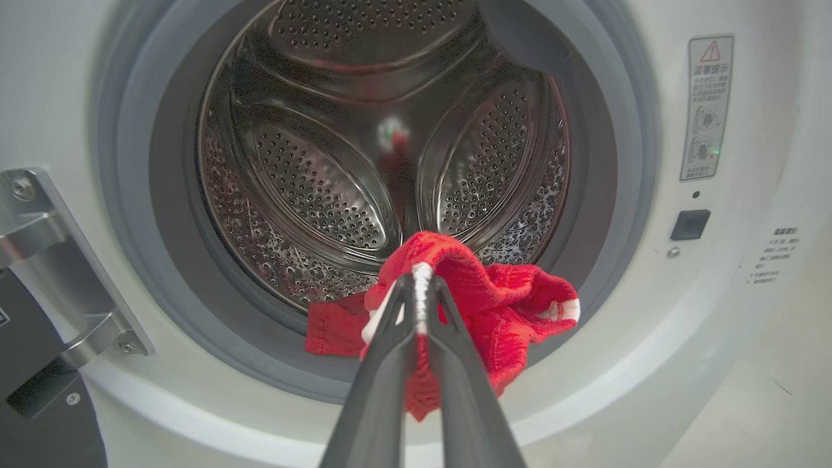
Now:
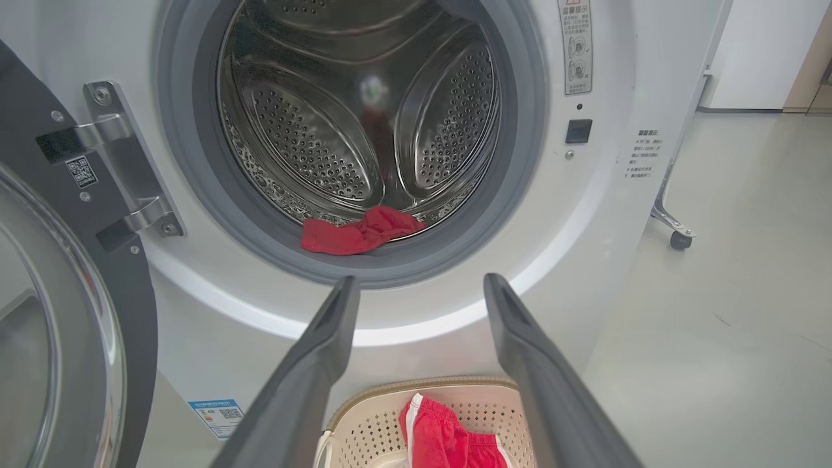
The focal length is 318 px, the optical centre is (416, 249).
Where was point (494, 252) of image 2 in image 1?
[557, 364]
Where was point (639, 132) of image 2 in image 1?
[775, 232]
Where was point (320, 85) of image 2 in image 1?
[331, 127]
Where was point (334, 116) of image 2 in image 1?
[346, 160]
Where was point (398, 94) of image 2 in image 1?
[422, 137]
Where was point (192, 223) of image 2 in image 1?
[159, 338]
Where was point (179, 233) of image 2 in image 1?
[143, 352]
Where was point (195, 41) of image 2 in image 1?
[152, 112]
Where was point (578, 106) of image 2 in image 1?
[695, 194]
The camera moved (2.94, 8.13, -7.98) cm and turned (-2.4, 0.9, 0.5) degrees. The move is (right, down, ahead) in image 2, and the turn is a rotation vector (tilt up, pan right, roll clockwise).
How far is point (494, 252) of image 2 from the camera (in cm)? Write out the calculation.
Match in image 1: (557, 364)
Lens distortion: small
With the camera's turn undone = (557, 364) rotated by (2.4, -0.9, -0.5) degrees = (550, 347)
Disparity in y = 347 - 252 = 95 px
Pixels from centre = 347 - 249 = 98 px
Depth = (focal length * move down - pixels from centre * move ahead) / disparity = (318 * 8.13 - 98 * (-7.98)) / 95 = (2585.34 - (-782.04)) / 95 = 3367.38 / 95 = 35.4 cm
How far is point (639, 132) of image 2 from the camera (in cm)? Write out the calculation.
Match in image 1: (775, 232)
Lens distortion: too large to triangulate
Estimated depth ~ 27.6 cm
